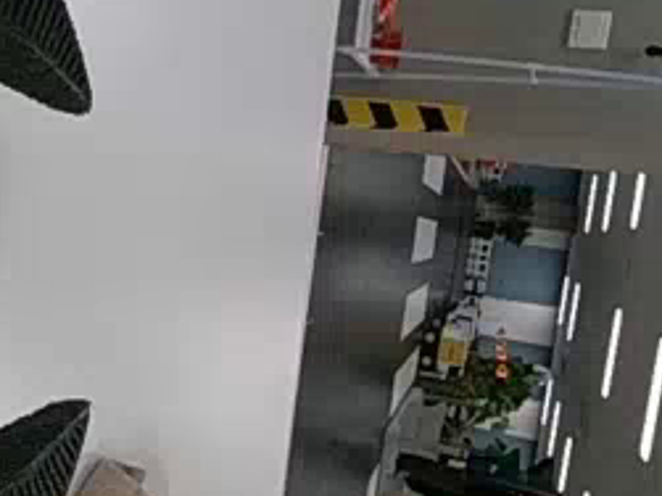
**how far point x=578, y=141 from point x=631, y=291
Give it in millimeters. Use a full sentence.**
The distance of point x=578, y=141 from point x=631, y=291 is about 6515 mm.

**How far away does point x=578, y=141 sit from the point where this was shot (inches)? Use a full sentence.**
The distance between the lens and point x=578, y=141 is 80 in.

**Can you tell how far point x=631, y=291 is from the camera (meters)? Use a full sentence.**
Point x=631, y=291 appears at a camera distance of 7.67 m.

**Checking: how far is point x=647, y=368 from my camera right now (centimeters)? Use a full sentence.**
The depth of point x=647, y=368 is 641 cm.

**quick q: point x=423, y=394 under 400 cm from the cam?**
Nope.

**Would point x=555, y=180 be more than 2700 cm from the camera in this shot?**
Nope.

